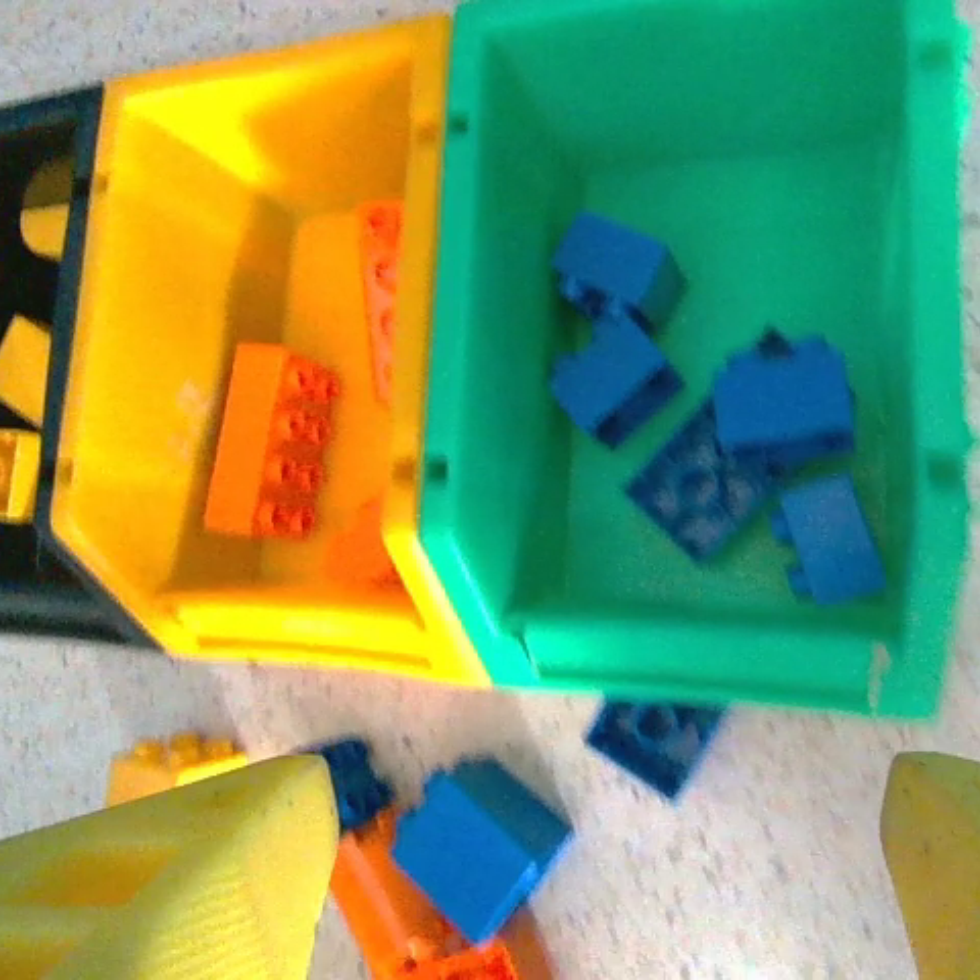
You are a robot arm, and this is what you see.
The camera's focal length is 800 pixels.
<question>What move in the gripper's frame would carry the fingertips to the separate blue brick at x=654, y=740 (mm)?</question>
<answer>The hand-frame displacement from the fingertips to the separate blue brick at x=654, y=740 is 15 millimeters to the right, 90 millimeters down and 105 millimeters forward.</answer>
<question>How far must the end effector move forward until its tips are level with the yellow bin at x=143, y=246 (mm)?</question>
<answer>In the pointing direction, the distance still to close between the jaws and the yellow bin at x=143, y=246 is 188 millimeters.</answer>
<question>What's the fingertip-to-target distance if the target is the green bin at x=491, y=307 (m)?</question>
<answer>The green bin at x=491, y=307 is located 0.143 meters from the end effector's fingertips.</answer>
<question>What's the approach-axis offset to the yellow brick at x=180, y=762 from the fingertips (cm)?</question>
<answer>Along the gripper's pointing direction, the yellow brick at x=180, y=762 lies ahead of the fingertips by 13.5 centimeters.</answer>
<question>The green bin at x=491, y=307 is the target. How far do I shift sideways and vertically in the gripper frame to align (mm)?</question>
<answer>In gripper coordinates, pointing the fingers straight at the green bin at x=491, y=307 calls for a shift of 29 millimeters to the left and 25 millimeters up.</answer>
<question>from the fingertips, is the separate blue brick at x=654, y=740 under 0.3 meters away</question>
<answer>yes</answer>
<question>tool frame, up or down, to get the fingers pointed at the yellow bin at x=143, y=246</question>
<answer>In the gripper's own frame, pointing straight at the yellow bin at x=143, y=246 requires the gripper to move up.</answer>
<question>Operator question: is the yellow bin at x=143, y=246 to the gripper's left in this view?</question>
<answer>yes</answer>
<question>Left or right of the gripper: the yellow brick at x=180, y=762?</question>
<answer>The yellow brick at x=180, y=762 lies to the gripper's left.</answer>
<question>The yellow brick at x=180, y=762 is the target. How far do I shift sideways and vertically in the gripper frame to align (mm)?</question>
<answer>The in-plane displacement from the gripper axis to the yellow brick at x=180, y=762 amounts to 144 millimeters to the left and 130 millimeters down.</answer>
